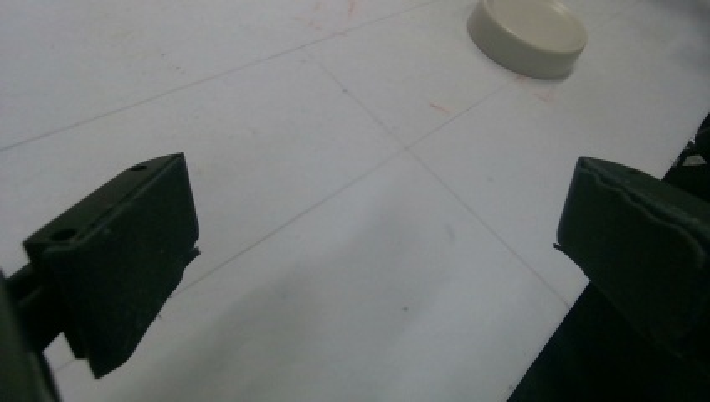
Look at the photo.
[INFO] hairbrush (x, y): Not in the image
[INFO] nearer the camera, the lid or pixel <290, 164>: Pixel <290, 164>
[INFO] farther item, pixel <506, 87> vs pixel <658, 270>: Pixel <506, 87>
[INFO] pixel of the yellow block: Yellow block not visible
